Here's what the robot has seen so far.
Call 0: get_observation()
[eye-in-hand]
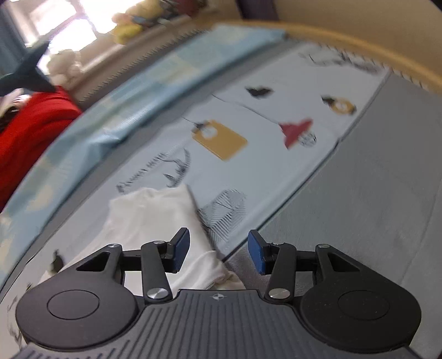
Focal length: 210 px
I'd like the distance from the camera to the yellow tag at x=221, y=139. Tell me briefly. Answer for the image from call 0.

375 mm from the camera.

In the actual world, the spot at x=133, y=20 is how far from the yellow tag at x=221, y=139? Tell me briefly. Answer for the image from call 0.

About 1101 mm.

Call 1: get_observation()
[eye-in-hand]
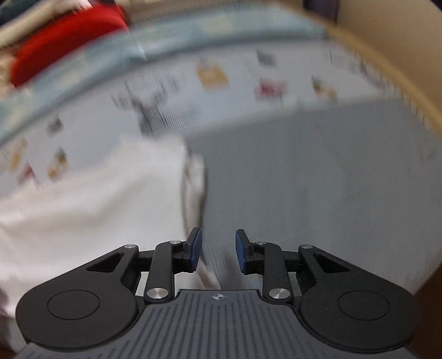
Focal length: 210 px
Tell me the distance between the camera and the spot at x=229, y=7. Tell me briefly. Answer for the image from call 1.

837 mm or so.

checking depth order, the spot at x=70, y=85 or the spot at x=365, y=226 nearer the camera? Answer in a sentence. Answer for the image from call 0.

The spot at x=365, y=226 is closer to the camera.

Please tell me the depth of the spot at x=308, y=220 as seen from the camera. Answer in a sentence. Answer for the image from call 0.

Its depth is about 242 mm.

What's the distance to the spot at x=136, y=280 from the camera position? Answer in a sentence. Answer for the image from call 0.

The depth is 247 mm.

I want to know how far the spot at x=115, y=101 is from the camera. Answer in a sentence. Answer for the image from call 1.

The spot at x=115, y=101 sits about 433 mm away.

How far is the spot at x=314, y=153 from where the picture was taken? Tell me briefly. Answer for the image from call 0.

Around 295 mm.

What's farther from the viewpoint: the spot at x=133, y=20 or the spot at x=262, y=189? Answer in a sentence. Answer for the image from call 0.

That's the spot at x=133, y=20.

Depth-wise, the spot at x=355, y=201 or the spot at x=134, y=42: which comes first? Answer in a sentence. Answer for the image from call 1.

Pretty sure it's the spot at x=355, y=201.

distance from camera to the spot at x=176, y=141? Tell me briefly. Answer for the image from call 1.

337 mm or so.

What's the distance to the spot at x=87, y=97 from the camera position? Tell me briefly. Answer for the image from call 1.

Roughly 474 mm.

